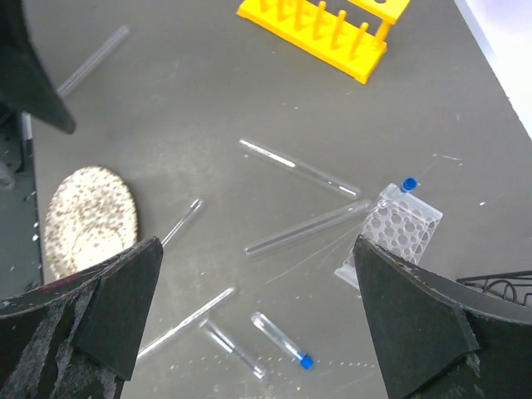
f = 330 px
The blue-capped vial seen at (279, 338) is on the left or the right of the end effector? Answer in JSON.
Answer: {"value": "right"}
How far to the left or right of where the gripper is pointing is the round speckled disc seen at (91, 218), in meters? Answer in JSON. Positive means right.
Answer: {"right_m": -0.221}
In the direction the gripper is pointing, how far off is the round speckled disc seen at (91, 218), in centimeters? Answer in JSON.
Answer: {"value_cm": 17.3}
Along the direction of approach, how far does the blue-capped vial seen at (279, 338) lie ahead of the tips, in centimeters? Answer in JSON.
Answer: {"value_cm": 4.5}
